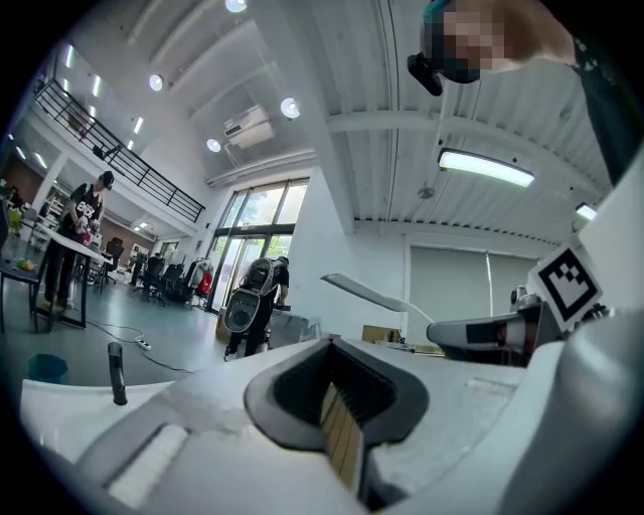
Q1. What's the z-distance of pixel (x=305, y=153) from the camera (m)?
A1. 3.52 m.

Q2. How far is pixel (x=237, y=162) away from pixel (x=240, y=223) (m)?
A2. 2.35 m.

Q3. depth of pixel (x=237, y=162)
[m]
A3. 4.29 m.

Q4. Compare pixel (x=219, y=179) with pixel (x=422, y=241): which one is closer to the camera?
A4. Pixel (x=422, y=241).

